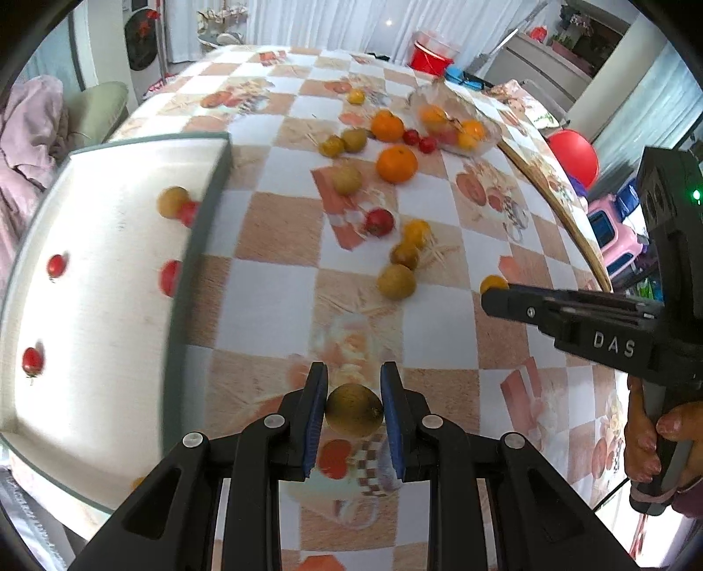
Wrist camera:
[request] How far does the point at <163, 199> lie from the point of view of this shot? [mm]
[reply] ~158 mm.
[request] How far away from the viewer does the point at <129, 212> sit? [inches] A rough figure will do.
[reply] ~7 in.
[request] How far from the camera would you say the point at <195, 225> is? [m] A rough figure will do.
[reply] ~0.15 m.
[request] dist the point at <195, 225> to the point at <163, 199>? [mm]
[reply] ~50 mm.
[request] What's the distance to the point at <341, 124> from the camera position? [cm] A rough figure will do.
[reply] ~27 cm.
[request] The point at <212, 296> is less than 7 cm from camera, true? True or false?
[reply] False.
